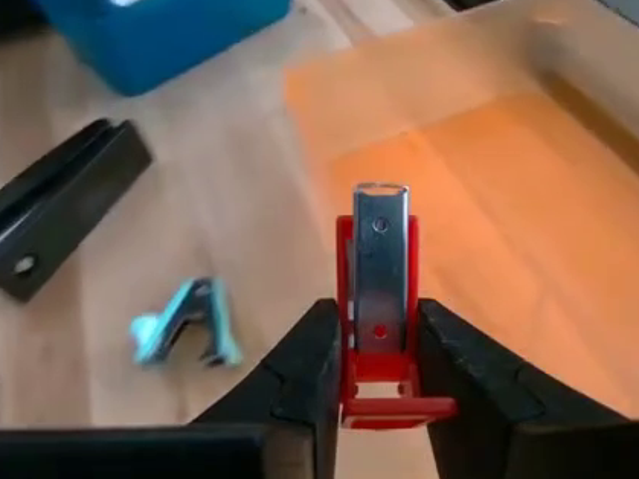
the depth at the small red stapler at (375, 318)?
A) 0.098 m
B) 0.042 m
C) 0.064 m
A)
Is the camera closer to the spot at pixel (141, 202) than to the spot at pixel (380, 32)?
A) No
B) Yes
B)
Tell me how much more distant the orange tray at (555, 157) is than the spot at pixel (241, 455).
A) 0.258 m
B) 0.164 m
A)
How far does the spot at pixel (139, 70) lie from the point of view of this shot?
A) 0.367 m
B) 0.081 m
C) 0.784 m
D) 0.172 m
A)
